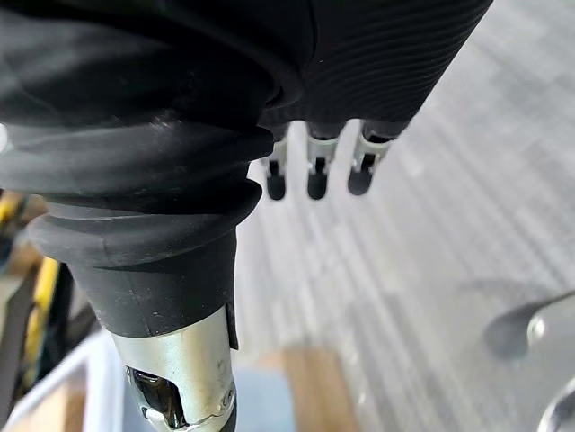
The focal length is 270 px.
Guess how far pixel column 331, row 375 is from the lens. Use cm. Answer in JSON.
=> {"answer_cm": 55.0}
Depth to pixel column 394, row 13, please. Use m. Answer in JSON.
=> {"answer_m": 0.053}
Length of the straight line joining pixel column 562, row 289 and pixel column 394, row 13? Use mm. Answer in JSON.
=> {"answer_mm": 562}
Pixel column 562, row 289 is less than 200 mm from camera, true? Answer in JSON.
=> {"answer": false}
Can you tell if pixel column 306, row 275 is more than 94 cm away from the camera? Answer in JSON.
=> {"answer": false}
